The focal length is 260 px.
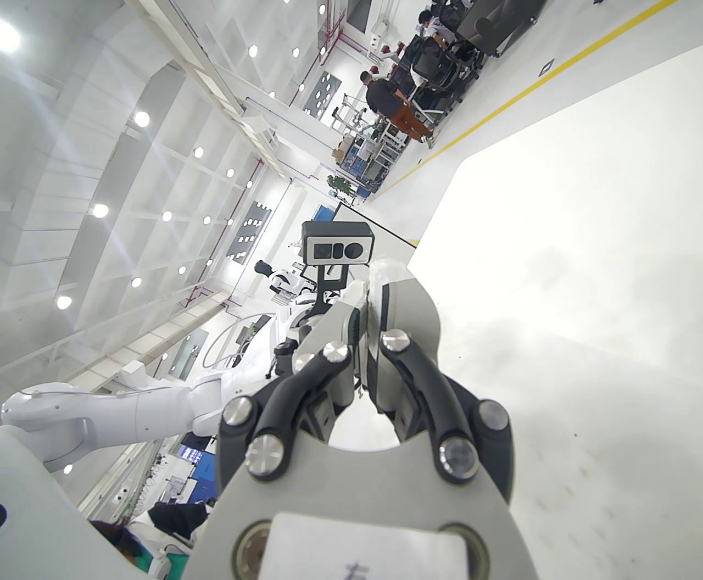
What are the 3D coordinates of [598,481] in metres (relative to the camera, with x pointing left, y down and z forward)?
(-0.161, 0.139, 0.162)

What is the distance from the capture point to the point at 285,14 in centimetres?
470.9

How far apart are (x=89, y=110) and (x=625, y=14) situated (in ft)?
15.669

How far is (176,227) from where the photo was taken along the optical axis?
4.890 meters

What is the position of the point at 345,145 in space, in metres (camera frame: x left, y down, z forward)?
(0.295, -2.822, 5.662)

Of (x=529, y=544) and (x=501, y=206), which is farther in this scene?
(x=501, y=206)

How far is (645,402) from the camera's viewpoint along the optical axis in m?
0.161

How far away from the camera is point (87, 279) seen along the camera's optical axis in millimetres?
3472

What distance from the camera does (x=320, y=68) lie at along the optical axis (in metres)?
6.147

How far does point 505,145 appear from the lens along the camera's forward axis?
20.38 inches

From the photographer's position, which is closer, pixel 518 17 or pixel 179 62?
pixel 518 17

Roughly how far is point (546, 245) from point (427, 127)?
15.473ft

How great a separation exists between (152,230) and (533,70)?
223.16 inches

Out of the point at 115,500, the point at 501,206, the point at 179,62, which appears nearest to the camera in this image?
the point at 501,206

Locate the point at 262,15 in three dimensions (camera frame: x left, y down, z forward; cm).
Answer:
(169.1, -448.5, 421.4)

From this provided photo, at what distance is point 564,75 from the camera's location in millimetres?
1776

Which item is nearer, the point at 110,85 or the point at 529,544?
the point at 529,544

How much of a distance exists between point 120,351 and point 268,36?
6.497 m

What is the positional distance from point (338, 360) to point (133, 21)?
176.10 inches

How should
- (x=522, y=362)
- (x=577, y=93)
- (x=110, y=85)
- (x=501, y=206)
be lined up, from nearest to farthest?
(x=522, y=362), (x=501, y=206), (x=577, y=93), (x=110, y=85)

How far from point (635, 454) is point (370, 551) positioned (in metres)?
0.214

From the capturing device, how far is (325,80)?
6206 mm

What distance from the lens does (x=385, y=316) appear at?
0.333ft
